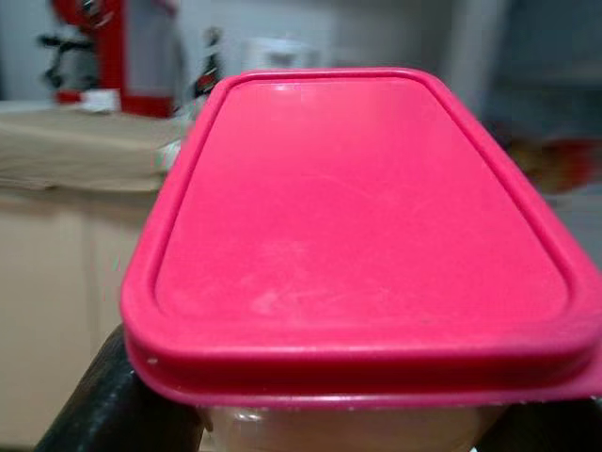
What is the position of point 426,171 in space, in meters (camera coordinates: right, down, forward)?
(0.022, -0.009, 0.067)

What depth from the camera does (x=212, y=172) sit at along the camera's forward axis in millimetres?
67

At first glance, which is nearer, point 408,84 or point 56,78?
point 408,84

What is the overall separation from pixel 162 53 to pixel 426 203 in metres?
1.006

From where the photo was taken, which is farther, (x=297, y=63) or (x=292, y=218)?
(x=297, y=63)

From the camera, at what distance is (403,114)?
0.080m

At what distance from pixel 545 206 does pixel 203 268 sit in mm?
54

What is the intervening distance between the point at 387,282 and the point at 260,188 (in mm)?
26

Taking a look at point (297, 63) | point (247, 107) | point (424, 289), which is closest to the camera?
point (424, 289)

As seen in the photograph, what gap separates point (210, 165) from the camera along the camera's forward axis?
68 mm

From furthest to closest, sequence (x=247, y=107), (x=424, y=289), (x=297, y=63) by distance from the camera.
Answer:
(x=297, y=63)
(x=247, y=107)
(x=424, y=289)

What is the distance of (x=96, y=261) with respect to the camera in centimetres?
69.9

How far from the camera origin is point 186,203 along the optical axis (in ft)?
0.203

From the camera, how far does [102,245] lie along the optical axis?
0.688 meters

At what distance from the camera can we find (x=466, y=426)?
0.208ft

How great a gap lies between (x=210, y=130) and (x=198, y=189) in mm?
18

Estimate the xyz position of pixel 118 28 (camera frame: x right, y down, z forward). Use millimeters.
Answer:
(-413, -439, 867)

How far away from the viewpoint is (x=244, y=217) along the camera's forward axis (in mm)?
61

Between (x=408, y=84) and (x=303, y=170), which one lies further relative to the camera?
(x=408, y=84)

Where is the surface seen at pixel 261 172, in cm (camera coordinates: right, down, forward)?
(-0.7, -0.9, 6.7)

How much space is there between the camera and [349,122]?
0.079 meters
